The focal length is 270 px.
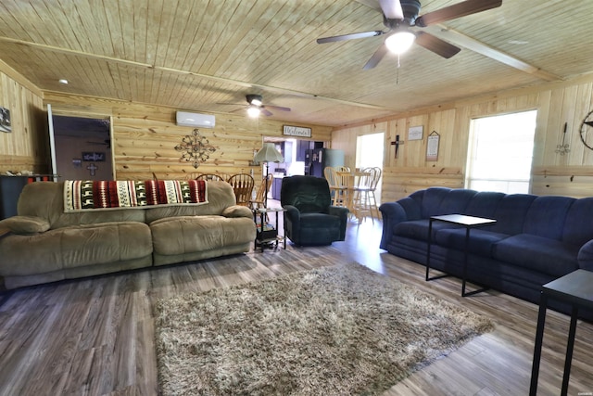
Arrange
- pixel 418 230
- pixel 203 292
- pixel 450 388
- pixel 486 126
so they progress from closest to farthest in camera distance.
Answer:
pixel 450 388
pixel 203 292
pixel 418 230
pixel 486 126

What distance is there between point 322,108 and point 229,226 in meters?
3.56

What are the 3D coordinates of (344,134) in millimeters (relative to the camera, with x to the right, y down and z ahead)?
(1334, -1762, 7535)

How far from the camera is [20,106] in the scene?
394 cm

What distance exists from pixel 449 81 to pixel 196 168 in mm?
5244

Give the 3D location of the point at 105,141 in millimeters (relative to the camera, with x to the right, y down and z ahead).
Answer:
(-5780, -1707, 8141)

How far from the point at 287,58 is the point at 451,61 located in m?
1.91

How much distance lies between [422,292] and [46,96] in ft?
21.8

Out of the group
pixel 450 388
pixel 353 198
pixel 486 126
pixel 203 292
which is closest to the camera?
pixel 450 388

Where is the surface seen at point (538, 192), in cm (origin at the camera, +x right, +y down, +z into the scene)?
(350, -8, 389)

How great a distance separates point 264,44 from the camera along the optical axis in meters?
2.81

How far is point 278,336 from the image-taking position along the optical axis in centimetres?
174

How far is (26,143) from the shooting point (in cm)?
409

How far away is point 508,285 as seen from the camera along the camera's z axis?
2.43m

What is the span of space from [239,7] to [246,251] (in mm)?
2586

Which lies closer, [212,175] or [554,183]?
[554,183]

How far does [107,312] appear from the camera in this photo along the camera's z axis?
6.67 ft

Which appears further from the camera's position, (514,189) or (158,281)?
(514,189)

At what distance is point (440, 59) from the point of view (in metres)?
3.07

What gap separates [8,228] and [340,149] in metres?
6.62

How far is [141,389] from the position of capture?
4.38ft

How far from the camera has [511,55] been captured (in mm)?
2920
